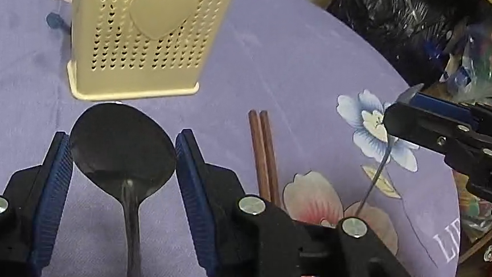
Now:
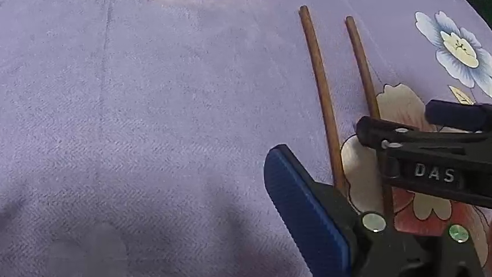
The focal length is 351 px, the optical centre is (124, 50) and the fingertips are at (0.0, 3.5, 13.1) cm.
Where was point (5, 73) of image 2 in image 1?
out of view
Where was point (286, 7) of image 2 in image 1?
[212, 105]
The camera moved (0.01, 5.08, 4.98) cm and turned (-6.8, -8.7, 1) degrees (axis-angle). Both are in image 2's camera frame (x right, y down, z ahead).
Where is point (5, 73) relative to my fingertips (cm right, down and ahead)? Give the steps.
In image 1: out of view, so can't triangulate
Depth ≈ 21.3 cm
Right of the camera ≈ -7.5 cm
Down from the camera ≈ 1.4 cm
Offset = (right, down, depth) − fingertips = (-7.5, 1.4, 21.3) − (0.0, 3.5, 13.1) = (-7.5, -2.1, 8.2) cm
Between the fingers? no
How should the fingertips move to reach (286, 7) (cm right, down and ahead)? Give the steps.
In image 1: (212, 105)
Lens distortion: too large to triangulate
Depth ≈ 28.2 cm
Right of the camera ≈ 14.2 cm
Down from the camera ≈ -3.8 cm
Offset = (right, down, depth) − fingertips = (14.2, -3.8, 28.2) − (0.0, 3.5, 13.1) = (14.2, -7.3, 15.1) cm
Between the fingers? no
